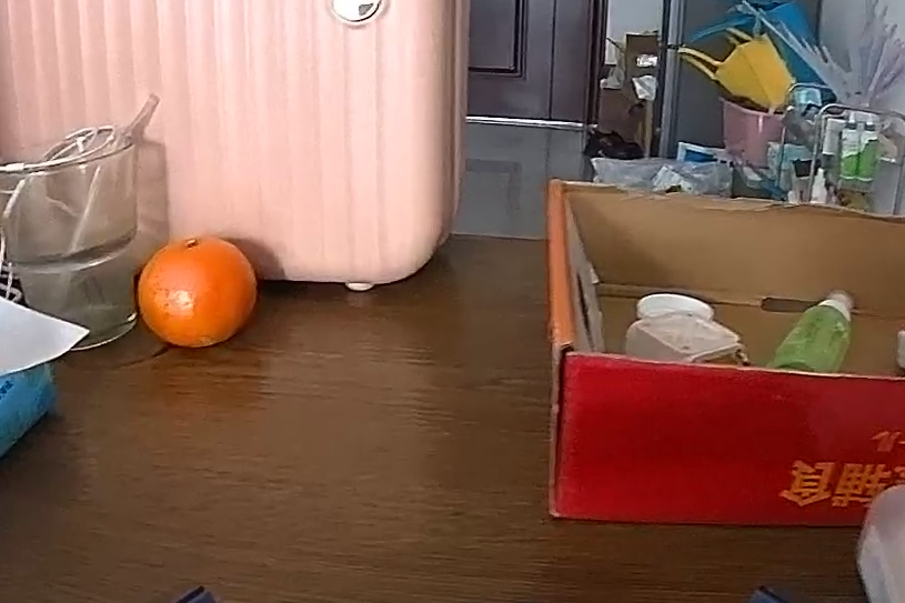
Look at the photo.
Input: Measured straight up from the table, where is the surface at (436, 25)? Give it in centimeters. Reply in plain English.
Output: It's 16.1 centimeters up.
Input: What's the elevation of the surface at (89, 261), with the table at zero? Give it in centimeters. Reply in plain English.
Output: Its height is 4.9 centimeters.
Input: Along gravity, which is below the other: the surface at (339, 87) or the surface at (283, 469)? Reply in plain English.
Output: The surface at (283, 469) is lower.
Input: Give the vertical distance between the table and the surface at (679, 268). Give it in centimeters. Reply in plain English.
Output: Its height is 2.1 centimeters.
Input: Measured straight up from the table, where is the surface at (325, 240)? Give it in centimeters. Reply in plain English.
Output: Its height is 3.8 centimeters.
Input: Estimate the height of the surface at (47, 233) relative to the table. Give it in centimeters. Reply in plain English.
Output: Its height is 6.1 centimeters.
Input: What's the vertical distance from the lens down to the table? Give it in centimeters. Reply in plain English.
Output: It's 19.7 centimeters up.
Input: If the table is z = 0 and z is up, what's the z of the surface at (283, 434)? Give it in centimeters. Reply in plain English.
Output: It's 0.0 centimeters up.
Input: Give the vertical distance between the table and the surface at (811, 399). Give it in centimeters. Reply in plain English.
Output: It's 6.1 centimeters up.
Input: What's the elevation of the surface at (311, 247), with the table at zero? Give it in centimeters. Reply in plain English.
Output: Its height is 3.3 centimeters.
